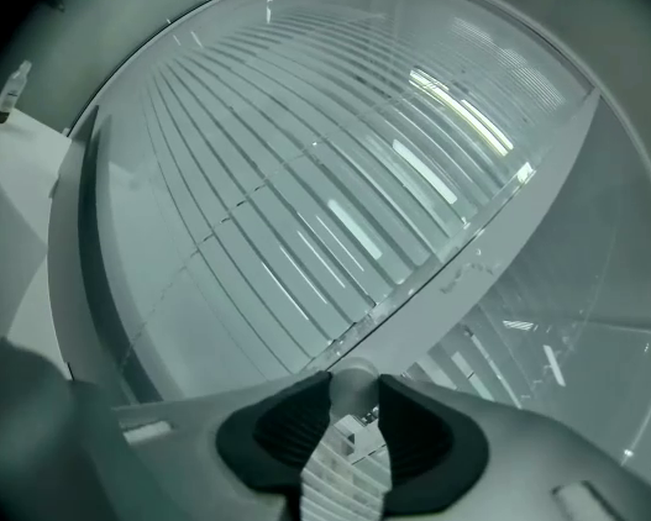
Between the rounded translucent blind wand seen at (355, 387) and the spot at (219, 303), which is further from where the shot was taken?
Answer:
The spot at (219, 303)
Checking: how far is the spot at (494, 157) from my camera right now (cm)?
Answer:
Approximately 13.4 centimeters
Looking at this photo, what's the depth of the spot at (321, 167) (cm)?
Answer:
Approximately 15.4 centimeters
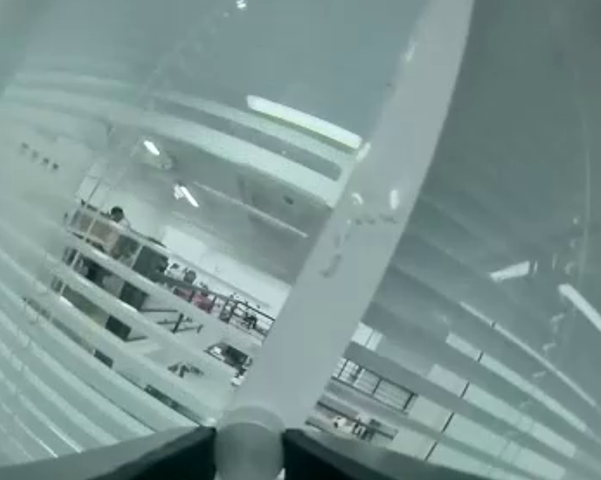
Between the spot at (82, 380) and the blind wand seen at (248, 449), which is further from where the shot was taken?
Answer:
The spot at (82, 380)
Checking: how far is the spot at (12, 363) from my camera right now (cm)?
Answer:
Approximately 9.9 centimeters
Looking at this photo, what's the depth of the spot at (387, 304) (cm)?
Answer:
Approximately 13.6 centimeters
